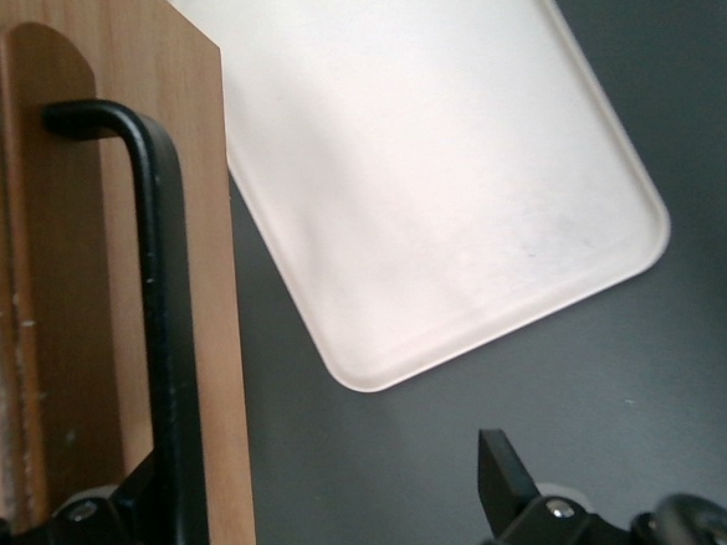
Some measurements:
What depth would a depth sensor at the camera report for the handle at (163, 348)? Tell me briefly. About 11.4cm.
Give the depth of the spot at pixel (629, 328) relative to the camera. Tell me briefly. The depth is 34.9cm.
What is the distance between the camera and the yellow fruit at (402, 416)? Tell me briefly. No yellow fruit in view, so I can't say.
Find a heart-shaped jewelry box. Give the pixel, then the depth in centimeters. This image doesn't seem to have a heart-shaped jewelry box in it.
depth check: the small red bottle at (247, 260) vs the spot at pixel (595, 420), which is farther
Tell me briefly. No small red bottle in view, so I can't say.
